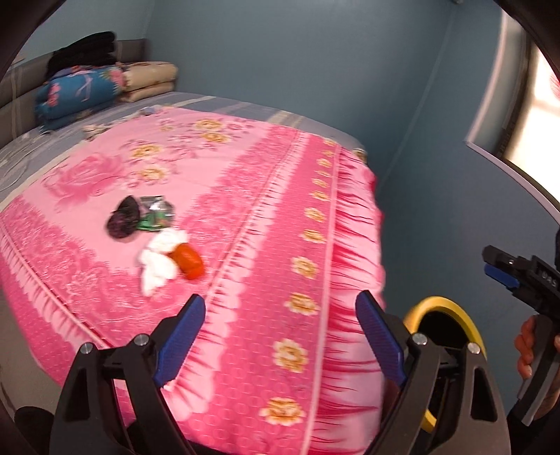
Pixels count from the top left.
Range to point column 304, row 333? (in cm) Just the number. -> 29.7
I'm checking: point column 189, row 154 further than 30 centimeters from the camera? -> Yes.
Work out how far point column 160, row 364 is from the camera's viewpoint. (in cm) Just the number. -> 6.2
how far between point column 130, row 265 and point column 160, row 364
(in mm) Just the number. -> 314
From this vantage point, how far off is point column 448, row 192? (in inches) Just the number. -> 28.3
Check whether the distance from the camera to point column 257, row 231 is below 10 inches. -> No.
